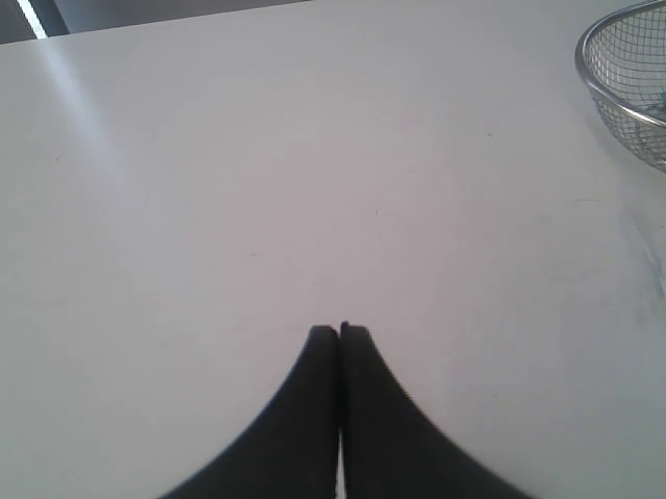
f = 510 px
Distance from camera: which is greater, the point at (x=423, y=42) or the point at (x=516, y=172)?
point at (x=423, y=42)
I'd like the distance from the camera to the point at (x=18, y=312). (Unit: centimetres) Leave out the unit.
31.6
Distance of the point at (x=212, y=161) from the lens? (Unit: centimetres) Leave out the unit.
41.5
